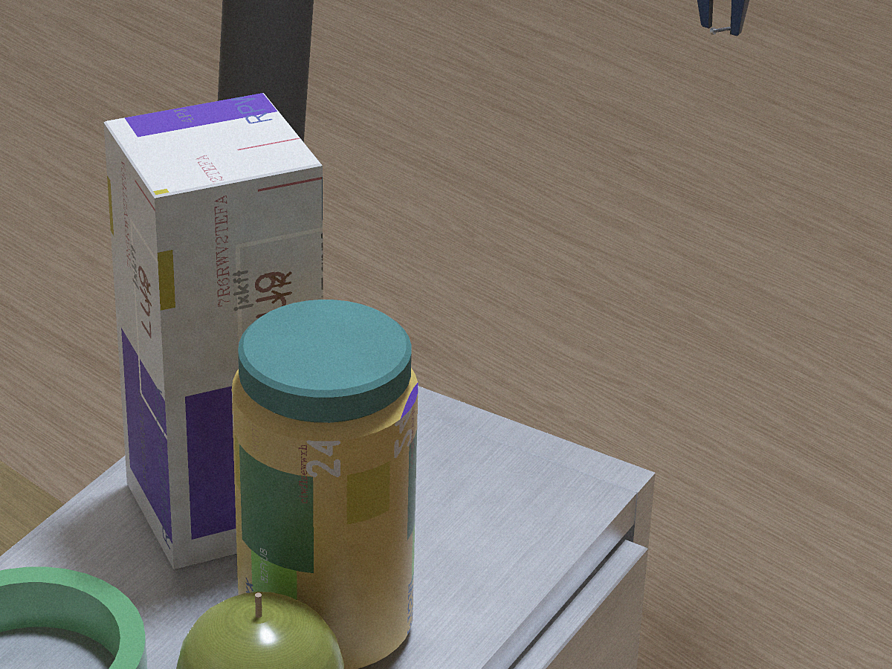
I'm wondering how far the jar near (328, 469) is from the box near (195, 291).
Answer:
roughly 9.9 cm
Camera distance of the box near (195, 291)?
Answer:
roughly 90.4 cm
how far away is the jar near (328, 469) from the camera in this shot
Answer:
roughly 85.9 cm
